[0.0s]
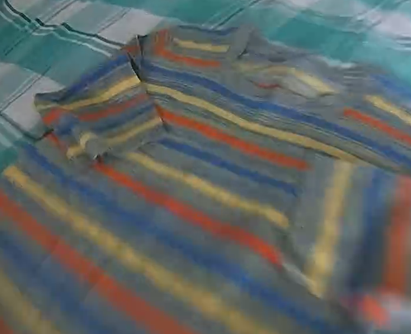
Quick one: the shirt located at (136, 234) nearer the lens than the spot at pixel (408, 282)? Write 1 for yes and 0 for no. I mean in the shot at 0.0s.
0
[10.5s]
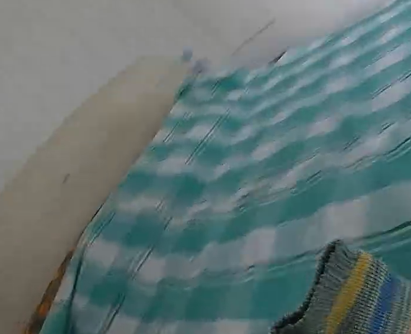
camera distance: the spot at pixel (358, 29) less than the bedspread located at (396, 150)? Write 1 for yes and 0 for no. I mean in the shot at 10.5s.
0
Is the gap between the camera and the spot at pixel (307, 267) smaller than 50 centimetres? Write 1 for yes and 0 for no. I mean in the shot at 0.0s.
1
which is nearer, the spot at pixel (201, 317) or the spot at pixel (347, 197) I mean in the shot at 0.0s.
The spot at pixel (201, 317).
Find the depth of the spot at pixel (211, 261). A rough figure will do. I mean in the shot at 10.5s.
~68 centimetres.
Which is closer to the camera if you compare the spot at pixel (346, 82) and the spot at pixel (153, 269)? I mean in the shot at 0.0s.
The spot at pixel (153, 269).
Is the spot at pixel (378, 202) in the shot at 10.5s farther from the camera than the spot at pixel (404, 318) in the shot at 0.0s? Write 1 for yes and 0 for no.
1
